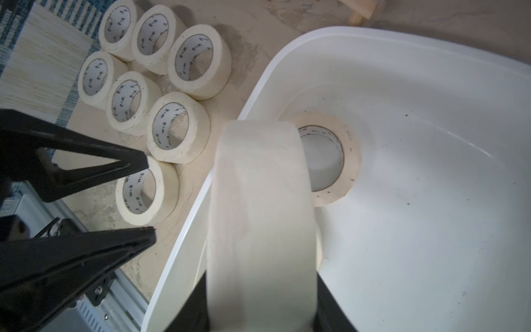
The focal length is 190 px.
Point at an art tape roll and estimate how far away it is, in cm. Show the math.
Position in the image: (139, 212)
Edges: (121, 215), (175, 171)
Size in the image = sqrt((175 - 121)^2 + (215 - 171)^2) = 70 px
Real size ≈ 12.2 cm
Distance from the camera = focal length * real size / size in the image = 190 * 12.2 / 70 = 33.1 cm
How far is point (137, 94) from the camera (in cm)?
42.1
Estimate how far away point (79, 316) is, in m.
0.391
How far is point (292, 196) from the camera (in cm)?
6.8
